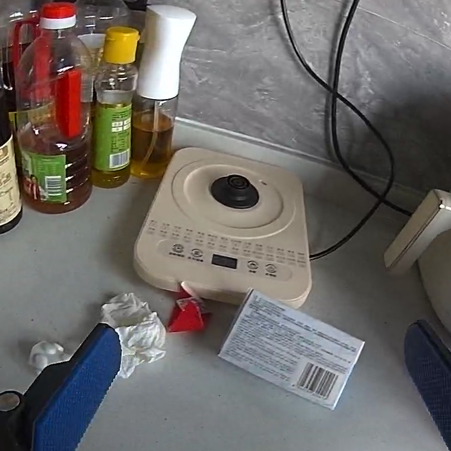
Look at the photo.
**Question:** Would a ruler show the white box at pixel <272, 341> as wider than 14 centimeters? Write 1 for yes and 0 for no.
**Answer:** 0

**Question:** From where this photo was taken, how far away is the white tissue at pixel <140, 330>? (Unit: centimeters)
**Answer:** 26.3 centimeters

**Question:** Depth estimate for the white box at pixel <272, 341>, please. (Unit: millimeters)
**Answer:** 275 millimeters

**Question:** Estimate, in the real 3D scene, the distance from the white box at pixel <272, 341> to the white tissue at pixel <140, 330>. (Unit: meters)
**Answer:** 0.103 meters

